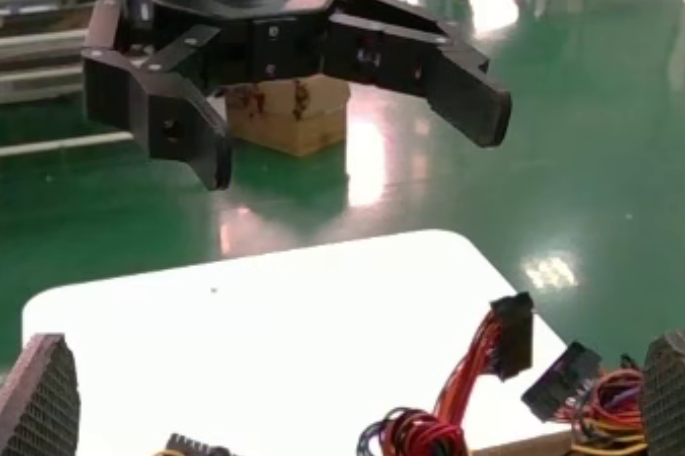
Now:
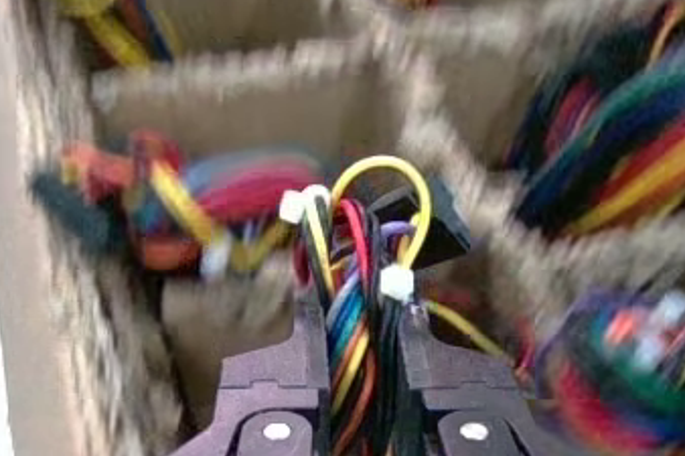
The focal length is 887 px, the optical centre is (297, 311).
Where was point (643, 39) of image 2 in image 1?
out of view
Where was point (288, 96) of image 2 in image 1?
out of view
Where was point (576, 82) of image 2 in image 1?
out of view
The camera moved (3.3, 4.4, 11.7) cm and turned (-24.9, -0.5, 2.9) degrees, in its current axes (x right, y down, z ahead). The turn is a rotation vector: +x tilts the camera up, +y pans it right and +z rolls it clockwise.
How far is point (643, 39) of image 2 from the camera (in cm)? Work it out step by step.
Match in image 1: out of view, so can't triangulate
Depth: about 26.5 cm
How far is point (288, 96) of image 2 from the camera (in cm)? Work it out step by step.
Match in image 1: out of view, so can't triangulate
Depth: about 26.2 cm
